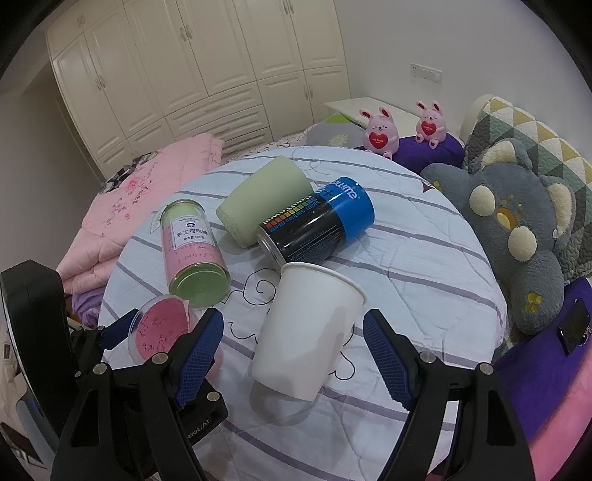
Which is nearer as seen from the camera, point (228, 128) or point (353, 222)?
point (353, 222)

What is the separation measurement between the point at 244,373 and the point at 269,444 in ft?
0.229

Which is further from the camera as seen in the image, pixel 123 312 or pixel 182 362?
pixel 123 312

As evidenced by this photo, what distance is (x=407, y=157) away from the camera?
0.606 meters

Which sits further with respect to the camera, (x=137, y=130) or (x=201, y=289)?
(x=137, y=130)

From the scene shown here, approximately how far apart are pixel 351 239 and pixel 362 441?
189 mm

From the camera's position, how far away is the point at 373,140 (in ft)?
1.874

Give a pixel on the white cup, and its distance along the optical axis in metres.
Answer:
(307,333), 0.139 metres

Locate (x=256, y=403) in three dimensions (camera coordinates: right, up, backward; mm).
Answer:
(-30, -125, -160)

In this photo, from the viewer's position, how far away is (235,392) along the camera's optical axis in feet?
0.554

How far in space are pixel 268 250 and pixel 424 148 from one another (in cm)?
70.5

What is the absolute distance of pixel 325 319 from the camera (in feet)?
0.467

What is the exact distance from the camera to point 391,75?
105.2cm

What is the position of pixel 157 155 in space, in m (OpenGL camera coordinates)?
(-0.834, 0.608, -1.129)

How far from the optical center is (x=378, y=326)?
9.6cm

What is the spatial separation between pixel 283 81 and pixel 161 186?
1375mm

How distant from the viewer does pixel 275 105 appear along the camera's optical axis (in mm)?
1625

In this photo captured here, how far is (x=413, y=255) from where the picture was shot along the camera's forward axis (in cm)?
22.0
